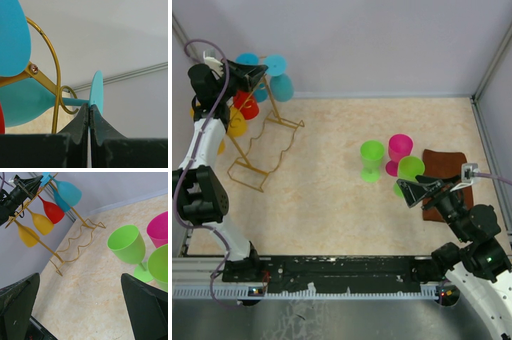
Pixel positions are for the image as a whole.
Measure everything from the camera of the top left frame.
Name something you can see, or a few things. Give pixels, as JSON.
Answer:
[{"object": "rack hook", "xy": [64, 105]}, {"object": "blue wine glass", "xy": [96, 91]}]

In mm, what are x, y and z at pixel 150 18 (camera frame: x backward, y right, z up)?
(-461, 202, 199)

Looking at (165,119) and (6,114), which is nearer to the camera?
(6,114)

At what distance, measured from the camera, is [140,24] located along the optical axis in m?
0.482

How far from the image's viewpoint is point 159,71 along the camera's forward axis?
2.999 feet

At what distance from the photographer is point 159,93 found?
0.890m

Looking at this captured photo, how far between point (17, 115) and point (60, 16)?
295 mm

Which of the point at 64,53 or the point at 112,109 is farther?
the point at 112,109

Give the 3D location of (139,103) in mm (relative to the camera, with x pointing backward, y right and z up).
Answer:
(-917, 338, -116)

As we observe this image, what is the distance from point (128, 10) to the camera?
1.345 feet

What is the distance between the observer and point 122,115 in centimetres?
93.8

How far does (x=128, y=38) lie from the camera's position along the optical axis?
558 mm

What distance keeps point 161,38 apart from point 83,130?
0.632 meters

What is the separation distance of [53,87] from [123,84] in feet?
2.802

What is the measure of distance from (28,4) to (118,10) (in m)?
0.222

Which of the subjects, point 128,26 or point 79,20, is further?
point 128,26

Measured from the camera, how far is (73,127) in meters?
0.088

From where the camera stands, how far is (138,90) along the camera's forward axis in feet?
3.062
